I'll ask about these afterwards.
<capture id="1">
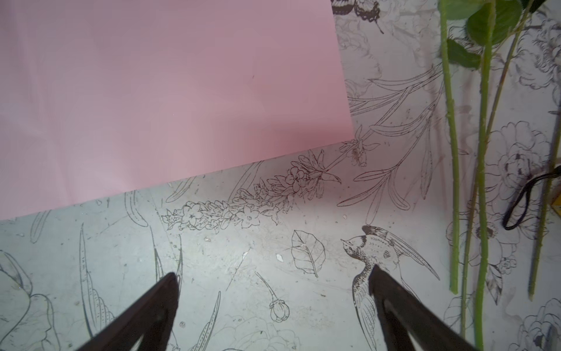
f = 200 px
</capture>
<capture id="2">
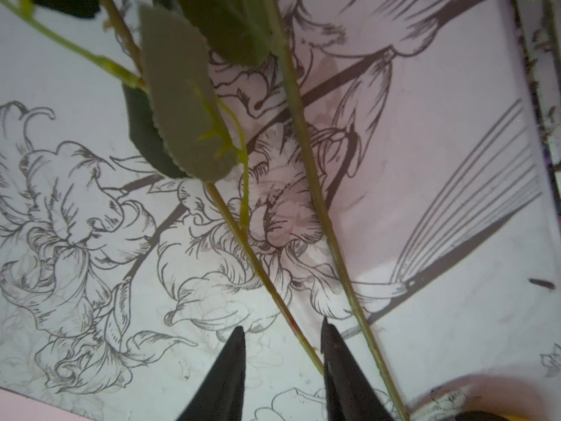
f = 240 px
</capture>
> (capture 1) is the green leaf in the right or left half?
Right.
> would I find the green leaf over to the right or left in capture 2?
Left.
